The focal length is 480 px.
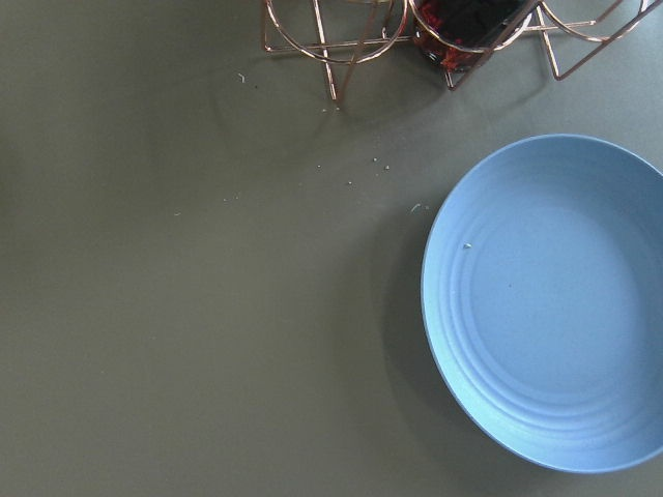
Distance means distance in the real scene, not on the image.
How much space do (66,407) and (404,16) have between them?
0.342m

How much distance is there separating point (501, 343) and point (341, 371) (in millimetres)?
116

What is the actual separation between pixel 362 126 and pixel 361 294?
121mm

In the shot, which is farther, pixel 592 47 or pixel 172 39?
pixel 592 47

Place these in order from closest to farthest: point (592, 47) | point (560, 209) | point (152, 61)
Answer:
point (152, 61), point (560, 209), point (592, 47)

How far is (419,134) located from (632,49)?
0.203 meters

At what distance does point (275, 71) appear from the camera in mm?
343

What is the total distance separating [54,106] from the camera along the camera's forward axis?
31.7 cm

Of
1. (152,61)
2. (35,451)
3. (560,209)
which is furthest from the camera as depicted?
(560,209)

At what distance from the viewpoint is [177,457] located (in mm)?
302

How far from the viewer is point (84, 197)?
31.3cm

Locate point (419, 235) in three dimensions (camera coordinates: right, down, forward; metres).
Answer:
(0.062, -0.011, 0.345)

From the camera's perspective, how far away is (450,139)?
35.8 cm

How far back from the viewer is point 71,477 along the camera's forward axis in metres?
0.291

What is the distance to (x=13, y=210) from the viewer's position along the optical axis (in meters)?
0.305

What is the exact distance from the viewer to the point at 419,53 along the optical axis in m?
0.363

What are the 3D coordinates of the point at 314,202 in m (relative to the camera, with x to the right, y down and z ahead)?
(-0.012, -0.034, 0.335)

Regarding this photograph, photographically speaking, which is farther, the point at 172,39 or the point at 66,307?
the point at 172,39

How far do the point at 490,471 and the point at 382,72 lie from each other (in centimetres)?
29.3

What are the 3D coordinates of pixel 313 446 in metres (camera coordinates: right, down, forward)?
(-0.012, 0.128, 0.315)

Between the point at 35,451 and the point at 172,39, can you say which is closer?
the point at 35,451

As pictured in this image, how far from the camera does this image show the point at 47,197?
1.014ft

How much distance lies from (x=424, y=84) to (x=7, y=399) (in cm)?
34.8
